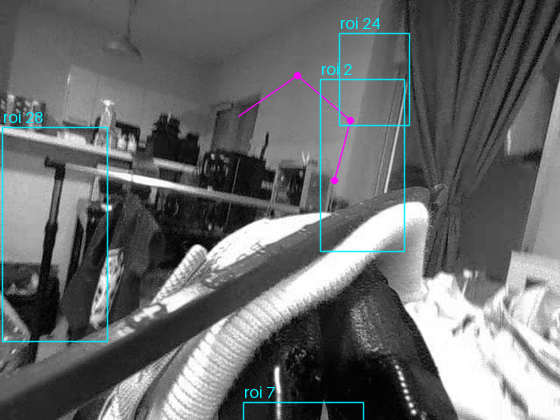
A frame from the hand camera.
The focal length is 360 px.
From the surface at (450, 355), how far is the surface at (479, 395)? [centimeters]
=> 12.8
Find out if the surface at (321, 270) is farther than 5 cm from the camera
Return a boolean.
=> true
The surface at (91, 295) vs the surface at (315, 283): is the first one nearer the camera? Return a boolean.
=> false
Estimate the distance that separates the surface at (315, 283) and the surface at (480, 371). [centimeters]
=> 56.7
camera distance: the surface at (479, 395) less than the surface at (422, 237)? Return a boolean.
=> false
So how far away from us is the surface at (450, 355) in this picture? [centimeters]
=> 55.3
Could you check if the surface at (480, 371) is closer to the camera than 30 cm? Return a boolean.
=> false
